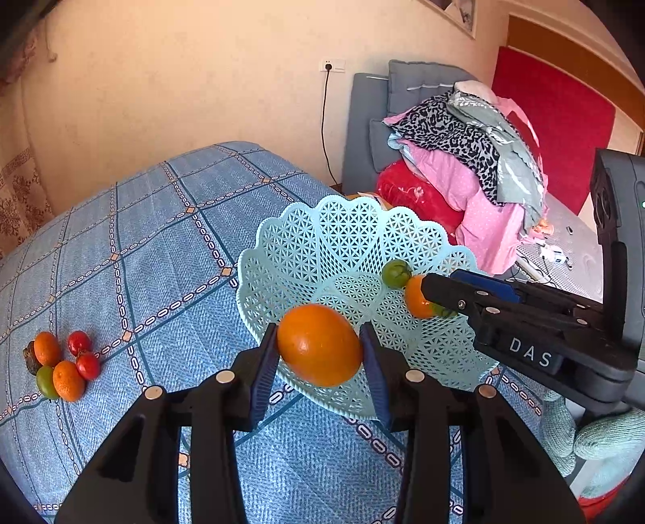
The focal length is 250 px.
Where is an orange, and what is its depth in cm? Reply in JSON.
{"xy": [319, 344], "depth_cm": 9.9}
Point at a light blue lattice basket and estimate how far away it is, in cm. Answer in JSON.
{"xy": [327, 253], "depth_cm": 25.4}
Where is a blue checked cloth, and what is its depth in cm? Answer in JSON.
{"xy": [135, 268], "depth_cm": 23.3}
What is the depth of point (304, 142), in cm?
130.7
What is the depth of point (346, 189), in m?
1.669
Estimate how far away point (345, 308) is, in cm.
21.6
